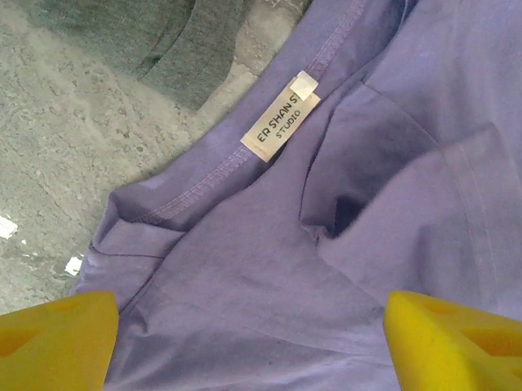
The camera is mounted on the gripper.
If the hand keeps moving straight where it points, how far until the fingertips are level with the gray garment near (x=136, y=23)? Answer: 5.2 cm
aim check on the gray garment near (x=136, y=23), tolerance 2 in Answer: No
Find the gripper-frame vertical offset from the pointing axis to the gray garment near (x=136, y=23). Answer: Up by 7.0 cm
